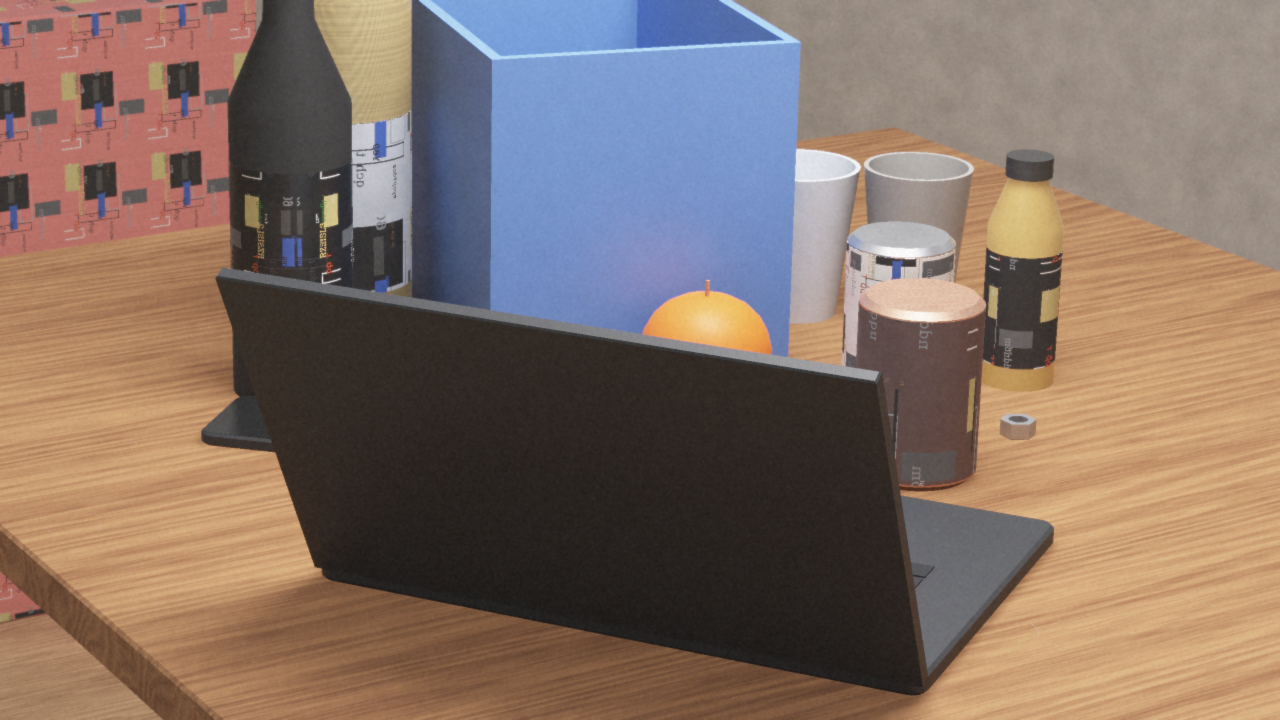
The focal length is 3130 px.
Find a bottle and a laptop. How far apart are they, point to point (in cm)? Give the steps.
Bottle: at (1023, 277), depth ≈ 197.8 cm
Laptop: at (617, 483), depth ≈ 153.4 cm
Difference across the image ≈ 27.7 cm
Depth difference = 197.8 - 153.4 = 44.4 cm
Total distance = √(difference across the image² + depth difference²) = √(27.7² + 44.4²) = 52.3 cm
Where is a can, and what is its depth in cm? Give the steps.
Location: (926, 374)
Opposite edges: (913, 490), (923, 279)
Apparent span = √((923 - 913)² + (490 - 279)²) = 211 px
Actual span ≈ 12.5 cm
Depth = focal length × actual span / apparent span = 3130 × 12.5 / 211 = 185.4 cm
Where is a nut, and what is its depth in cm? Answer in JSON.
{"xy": [1017, 426], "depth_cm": 191.5}
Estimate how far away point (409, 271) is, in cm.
206.2
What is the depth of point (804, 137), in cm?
554.5
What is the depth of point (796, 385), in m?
1.433
